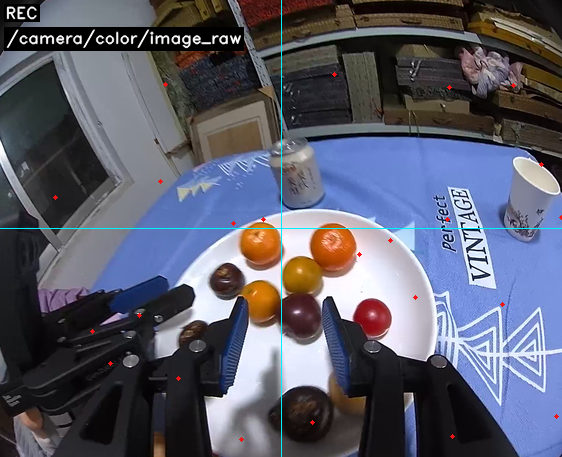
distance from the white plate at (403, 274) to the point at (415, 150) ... 29.8 cm
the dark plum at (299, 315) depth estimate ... 16.6 cm
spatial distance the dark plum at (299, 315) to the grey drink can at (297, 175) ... 18.9 cm
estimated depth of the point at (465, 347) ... 12.4 cm
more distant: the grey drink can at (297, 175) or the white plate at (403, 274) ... the grey drink can
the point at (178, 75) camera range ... 126.0 cm
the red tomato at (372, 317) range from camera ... 15.5 cm
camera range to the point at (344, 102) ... 106.3 cm
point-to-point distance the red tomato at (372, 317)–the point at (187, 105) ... 173.8 cm
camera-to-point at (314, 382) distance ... 15.1 cm
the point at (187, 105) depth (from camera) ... 139.0 cm
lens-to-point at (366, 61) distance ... 86.2 cm
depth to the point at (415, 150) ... 35.9 cm
